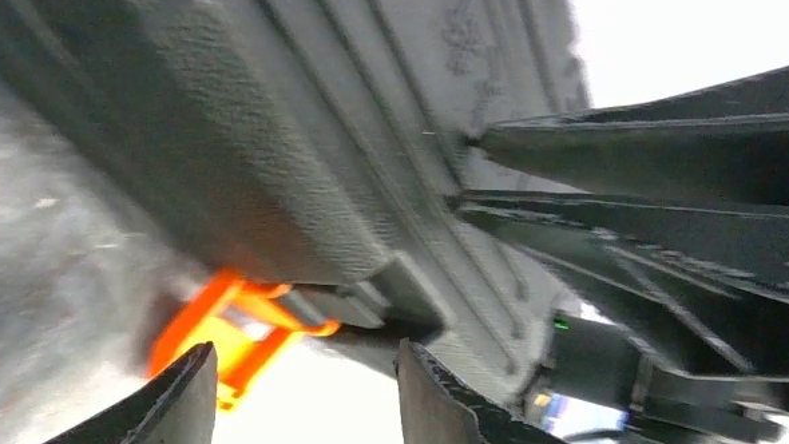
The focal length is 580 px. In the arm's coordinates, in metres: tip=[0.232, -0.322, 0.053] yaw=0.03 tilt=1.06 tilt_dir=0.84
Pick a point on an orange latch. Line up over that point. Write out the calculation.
Orange latch: at (198, 326)
Going straight down, the gripper lands at: (213, 333)
Gap right in the picture ~ -0.008 m
Gap up in the picture ~ 0.004 m
Picture right, in the arm's axes = (cos(yaw), sin(yaw)) = (cos(0.03), sin(0.03)) = (1.000, 0.030)
Picture up, in the arm's axes = (-sin(yaw), cos(yaw)) = (-0.030, 1.000)
Move = gap right * picture right + gap up * picture up = -0.008 * (1.000, 0.030) + 0.004 * (-0.030, 1.000) = (-0.008, 0.004) m
Goal = tip + move = (0.232, -0.322) + (-0.008, 0.004) = (0.224, -0.318) m
Length of the move = sqrt((-0.008)**2 + 0.004**2) = 0.009 m
Lined up before the move (within 0.02 m)? 0.009 < 0.02, so yes
